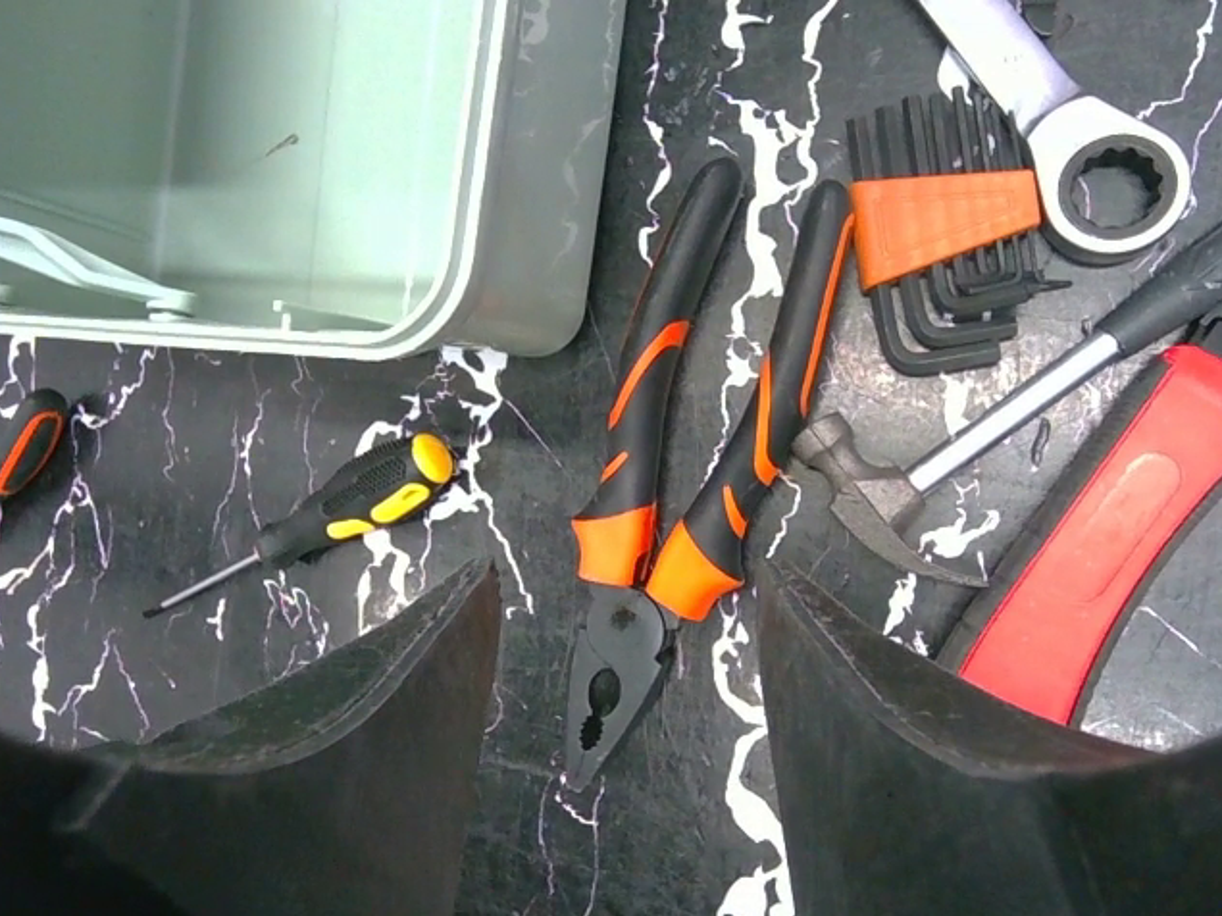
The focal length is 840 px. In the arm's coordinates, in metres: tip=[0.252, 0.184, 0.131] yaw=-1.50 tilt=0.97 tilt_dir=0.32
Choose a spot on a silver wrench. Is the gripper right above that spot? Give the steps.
Silver wrench: pixel (1084, 135)
Spot straight below the gripper: (741, 551)
Offset right in the picture ≈ 0.095 m
Offset up in the picture ≈ 0.113 m
Picture right, in the arm's axes = (cos(yaw), sin(yaw)) = (cos(-1.50), sin(-1.50)) = (0.071, -0.997)
Picture up, in the arm's axes = (-sin(yaw), cos(yaw)) = (0.997, 0.071)
Move = offset right * picture right + offset up * picture up = 0.095 * (0.071, -0.997) + 0.113 * (0.997, 0.071) = (0.119, -0.087) m
New position = tip + move = (0.252, 0.184) + (0.119, -0.087) = (0.371, 0.097) m
Length of the move = sqrt(0.119^2 + (-0.087)^2) = 0.147 m
Lined up (within 0.02 m)? 0.147 >= 0.02, so no
